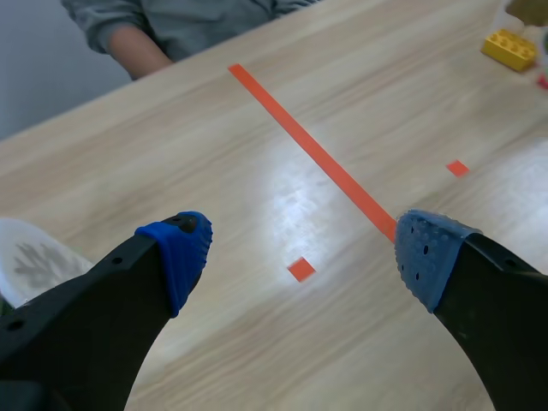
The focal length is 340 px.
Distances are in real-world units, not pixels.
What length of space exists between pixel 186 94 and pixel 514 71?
1.450 ft

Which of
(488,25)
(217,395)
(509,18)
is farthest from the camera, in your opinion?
(488,25)

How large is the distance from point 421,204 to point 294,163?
0.483ft

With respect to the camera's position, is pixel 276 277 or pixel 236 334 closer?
pixel 236 334

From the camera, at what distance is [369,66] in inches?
18.43

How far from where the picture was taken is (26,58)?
0.776m

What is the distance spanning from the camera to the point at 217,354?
0.977 ft

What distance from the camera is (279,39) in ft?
1.681

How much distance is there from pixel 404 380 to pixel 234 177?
264 millimetres

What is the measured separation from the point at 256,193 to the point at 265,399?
0.670 ft

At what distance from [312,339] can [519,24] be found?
18.66 inches

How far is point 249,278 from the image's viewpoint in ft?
1.082

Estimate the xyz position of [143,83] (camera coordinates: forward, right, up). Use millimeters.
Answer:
(487, -195, 188)

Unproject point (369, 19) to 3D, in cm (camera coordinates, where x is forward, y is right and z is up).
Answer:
(52.2, 14.4, 30.2)

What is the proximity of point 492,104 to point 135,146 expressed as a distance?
452mm

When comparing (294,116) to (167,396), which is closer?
(167,396)

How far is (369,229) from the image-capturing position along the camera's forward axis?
346 mm

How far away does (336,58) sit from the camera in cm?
48.1

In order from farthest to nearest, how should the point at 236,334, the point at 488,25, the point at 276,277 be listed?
the point at 488,25 → the point at 276,277 → the point at 236,334

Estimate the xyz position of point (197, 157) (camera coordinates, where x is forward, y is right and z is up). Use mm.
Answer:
(410, -97, 66)

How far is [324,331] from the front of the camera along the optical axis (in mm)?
300

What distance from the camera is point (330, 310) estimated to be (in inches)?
12.16

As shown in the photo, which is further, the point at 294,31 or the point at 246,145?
the point at 294,31
